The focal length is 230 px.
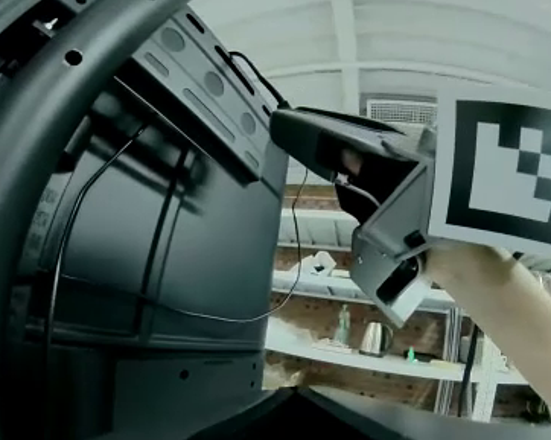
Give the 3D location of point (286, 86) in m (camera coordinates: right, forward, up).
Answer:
(0.078, 1.832, 1.097)

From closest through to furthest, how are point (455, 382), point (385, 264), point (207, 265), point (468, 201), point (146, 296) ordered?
1. point (468, 201)
2. point (385, 264)
3. point (146, 296)
4. point (207, 265)
5. point (455, 382)

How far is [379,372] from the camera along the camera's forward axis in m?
1.421

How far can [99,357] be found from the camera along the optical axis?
163 millimetres

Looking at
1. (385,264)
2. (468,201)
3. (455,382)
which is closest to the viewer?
(468,201)

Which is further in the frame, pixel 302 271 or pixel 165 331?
pixel 302 271

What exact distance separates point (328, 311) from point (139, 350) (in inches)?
70.29

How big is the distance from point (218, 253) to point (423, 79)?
1923 mm

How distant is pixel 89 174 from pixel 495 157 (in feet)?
0.991

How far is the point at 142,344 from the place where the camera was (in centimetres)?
21.1

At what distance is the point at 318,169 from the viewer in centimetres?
14.6

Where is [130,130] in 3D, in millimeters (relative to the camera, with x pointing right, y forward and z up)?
(-169, 252, 112)

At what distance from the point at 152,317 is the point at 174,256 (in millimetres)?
79

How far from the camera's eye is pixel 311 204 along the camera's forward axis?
90.46 inches

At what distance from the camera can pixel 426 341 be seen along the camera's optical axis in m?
1.417

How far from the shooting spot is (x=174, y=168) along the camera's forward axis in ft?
0.986

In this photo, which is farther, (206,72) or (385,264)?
(206,72)

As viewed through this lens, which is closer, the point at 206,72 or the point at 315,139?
the point at 315,139

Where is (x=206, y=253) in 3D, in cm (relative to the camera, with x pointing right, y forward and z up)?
(-10.0, 32.3, -4.6)

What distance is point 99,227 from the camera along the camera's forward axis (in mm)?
207

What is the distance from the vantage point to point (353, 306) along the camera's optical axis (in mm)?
1724

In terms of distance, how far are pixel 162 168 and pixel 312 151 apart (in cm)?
21.8

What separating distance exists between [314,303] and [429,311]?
3.198ft
